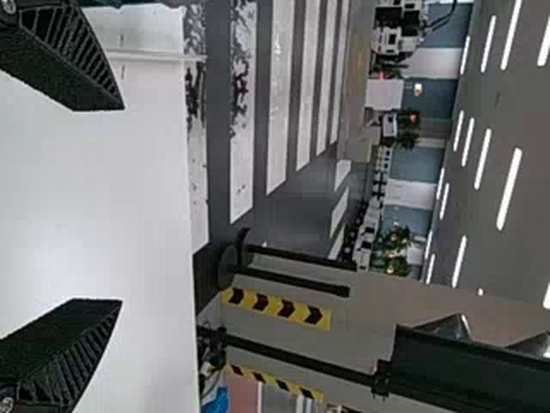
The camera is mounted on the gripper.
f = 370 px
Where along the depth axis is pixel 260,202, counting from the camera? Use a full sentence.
From the viewpoint of this photo, pixel 260,202 is 324.0cm away.
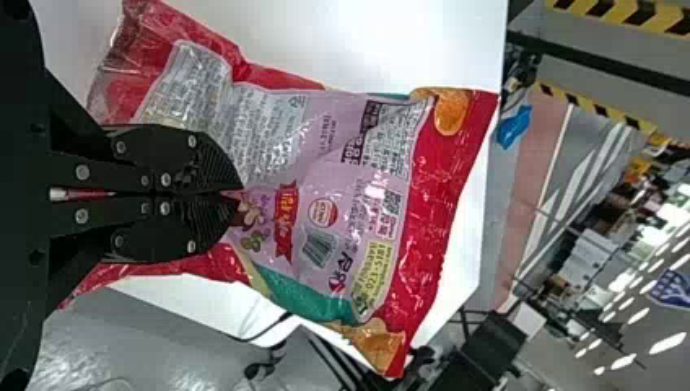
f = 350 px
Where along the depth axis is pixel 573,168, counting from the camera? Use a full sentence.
From the viewpoint of this photo, pixel 573,168 is 528.8cm away.
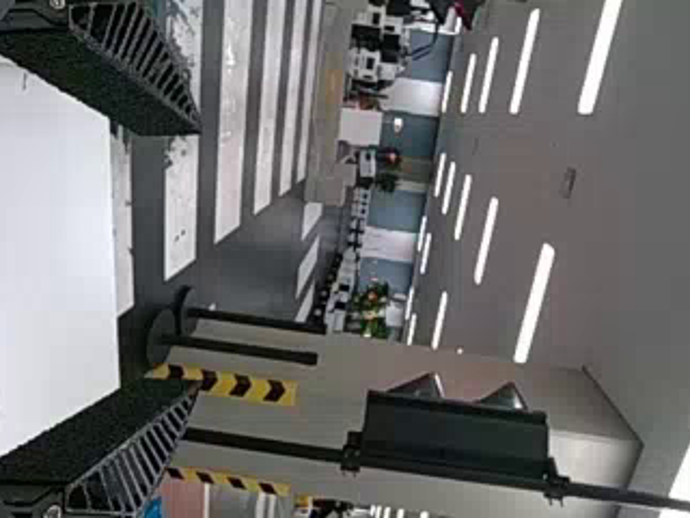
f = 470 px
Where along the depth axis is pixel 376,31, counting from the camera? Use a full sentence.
From the viewpoint of this photo, pixel 376,31 is 845.0cm away.
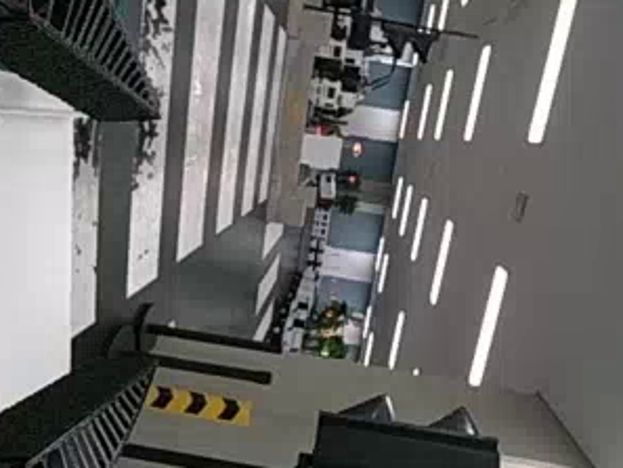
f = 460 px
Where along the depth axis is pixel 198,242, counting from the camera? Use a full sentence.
From the viewpoint of this photo, pixel 198,242 is 376.8cm away.
